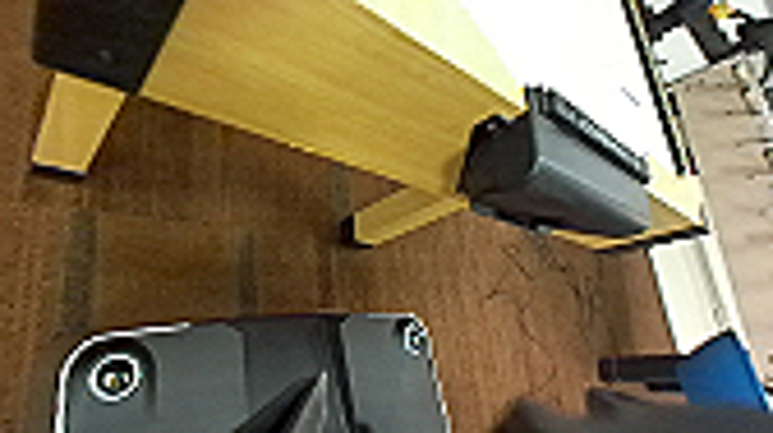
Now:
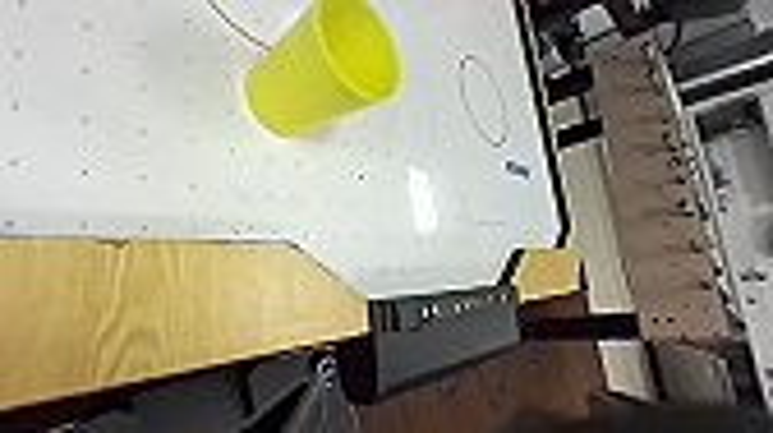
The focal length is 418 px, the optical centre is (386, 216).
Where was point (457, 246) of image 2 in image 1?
hidden
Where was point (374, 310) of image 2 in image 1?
[531, 95]
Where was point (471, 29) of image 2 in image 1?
out of view
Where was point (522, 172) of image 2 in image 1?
[633, 99]
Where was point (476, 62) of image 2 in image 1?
out of view
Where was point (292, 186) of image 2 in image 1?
out of view
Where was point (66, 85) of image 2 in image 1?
out of view
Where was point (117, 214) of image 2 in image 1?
out of view
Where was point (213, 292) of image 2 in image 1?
out of view
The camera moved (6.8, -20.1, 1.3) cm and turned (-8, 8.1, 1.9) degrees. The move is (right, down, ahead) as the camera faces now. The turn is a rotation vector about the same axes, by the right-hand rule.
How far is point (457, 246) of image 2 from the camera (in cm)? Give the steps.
Match in image 1: hidden, so can't triangulate
Depth ≈ 43.0 cm
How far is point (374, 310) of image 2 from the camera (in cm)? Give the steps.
Match in image 1: (531, 95)
Lens distortion: small
Corrected for the turn = (531, 95) rotated by (8, -8.1, -1.9) degrees = (468, 31)
Parallax in y = 31 - 310 = -279 px
Pixels from centre = 31 - 216 = -185 px
Depth = (focal length · move down - pixels from centre · move ahead) / parallax = (418 · (-20.1) - (-185) · 1.3) / (-279) = (-8401.8 - (-240.5)) / (-279) = -8161.3 / (-279) = 29.3 cm
